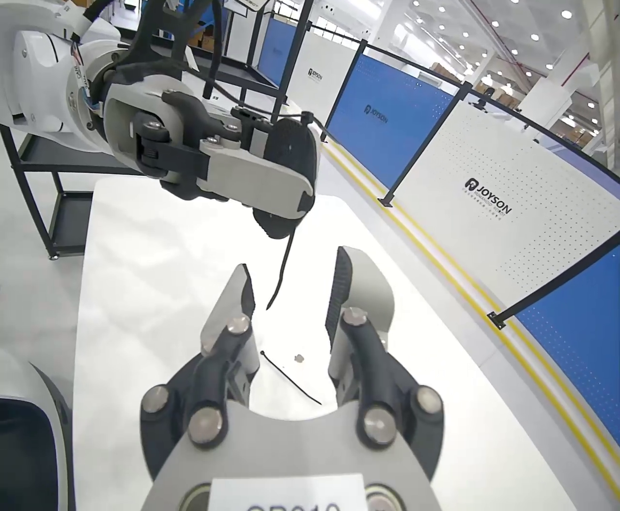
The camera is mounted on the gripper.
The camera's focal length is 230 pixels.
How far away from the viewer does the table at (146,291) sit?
The camera is 29.0 centimetres from the table at (146,291).
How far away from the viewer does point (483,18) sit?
The camera is 265.5 centimetres from point (483,18).
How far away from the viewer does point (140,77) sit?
The camera is 14.1 centimetres from point (140,77).
